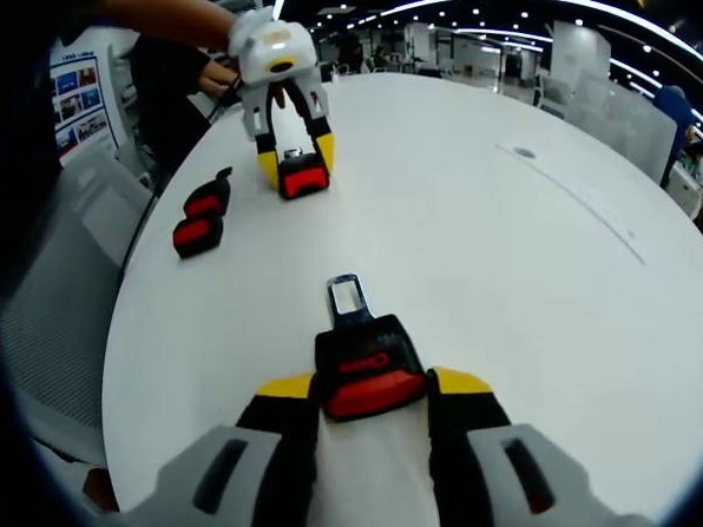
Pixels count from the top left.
What's the range from the camera to point (287, 370)?
(a) 284 millimeters
(b) 413 millimeters
(c) 195 millimeters
(d) 134 millimeters
=> d
What's the range from the camera to point (567, 351)?
(a) 468 millimeters
(b) 109 millimeters
(c) 226 millimeters
=> b
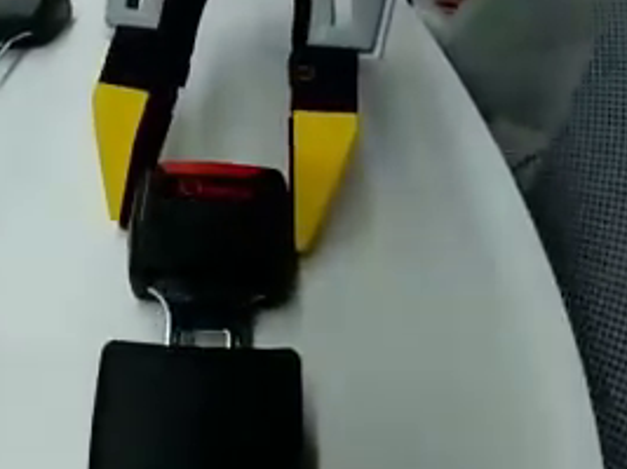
What's the range from the camera to point (501, 434)?
(a) 73 millimeters
(b) 617 millimeters
(c) 148 millimeters
(d) 302 millimeters
=> c
What's the range from the camera to point (574, 369)?
(a) 122 millimeters
(b) 241 millimeters
(c) 171 millimeters
=> c
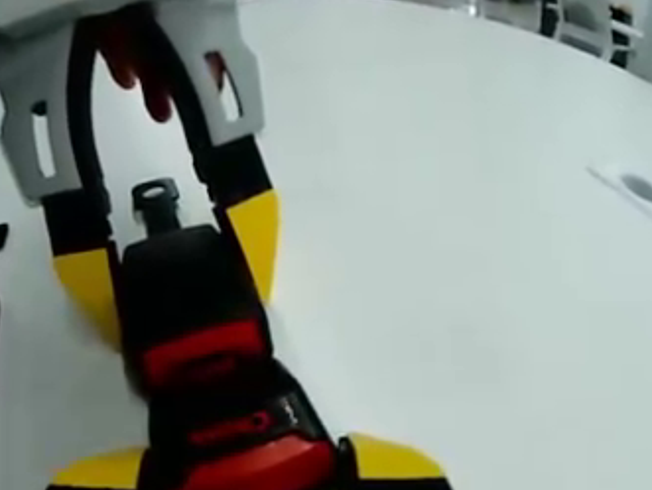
What's the range from the camera to point (268, 223)?
(a) 160 millimeters
(b) 90 millimeters
=> a
What's the range from the camera to point (424, 136)?
(a) 213 millimeters
(b) 462 millimeters
(c) 314 millimeters
(d) 681 millimeters
=> c
